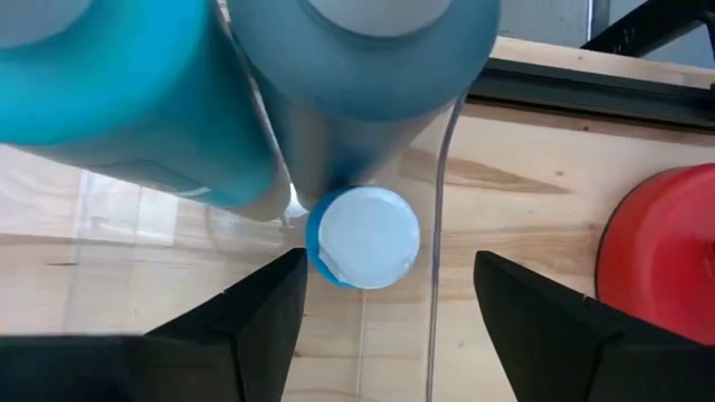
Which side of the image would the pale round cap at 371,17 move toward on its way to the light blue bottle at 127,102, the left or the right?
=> left
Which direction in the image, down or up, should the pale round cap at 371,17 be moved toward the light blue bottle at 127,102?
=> down
